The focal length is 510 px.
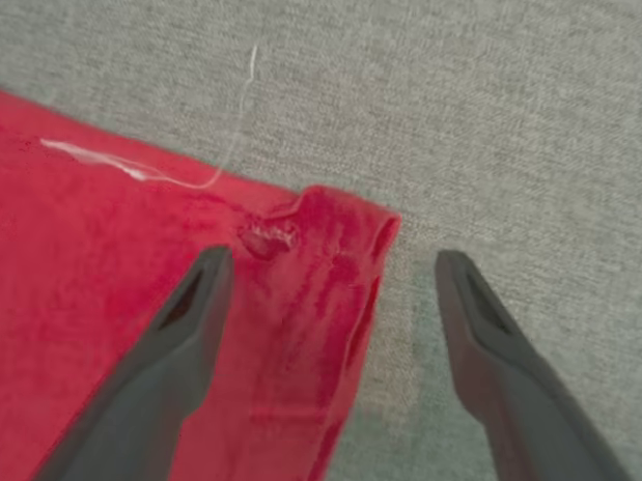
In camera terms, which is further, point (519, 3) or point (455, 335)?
point (519, 3)

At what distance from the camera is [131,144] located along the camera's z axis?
126 mm

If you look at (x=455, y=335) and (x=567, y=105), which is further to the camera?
(x=567, y=105)

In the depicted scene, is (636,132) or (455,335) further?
(636,132)

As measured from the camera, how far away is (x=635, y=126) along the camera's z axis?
130 millimetres

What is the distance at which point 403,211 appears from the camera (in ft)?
0.421

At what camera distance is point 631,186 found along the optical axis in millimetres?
129

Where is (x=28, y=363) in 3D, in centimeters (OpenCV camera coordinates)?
(-7.3, 3.0, 12.5)

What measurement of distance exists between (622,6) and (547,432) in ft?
0.389

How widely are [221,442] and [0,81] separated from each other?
108mm

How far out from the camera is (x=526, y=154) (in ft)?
0.423

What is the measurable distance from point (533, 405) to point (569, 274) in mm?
66

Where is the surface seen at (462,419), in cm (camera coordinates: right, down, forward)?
(3.4, 4.4, 12.8)

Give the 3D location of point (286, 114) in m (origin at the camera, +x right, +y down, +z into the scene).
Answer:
(-0.009, -0.032, 0.128)

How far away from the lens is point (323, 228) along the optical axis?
125 mm

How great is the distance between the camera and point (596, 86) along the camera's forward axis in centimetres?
13.0

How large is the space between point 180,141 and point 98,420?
0.257 ft

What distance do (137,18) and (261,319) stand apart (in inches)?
3.32

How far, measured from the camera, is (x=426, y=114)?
12.9 centimetres

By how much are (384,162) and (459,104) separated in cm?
2.5

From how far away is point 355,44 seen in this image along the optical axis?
0.424 ft
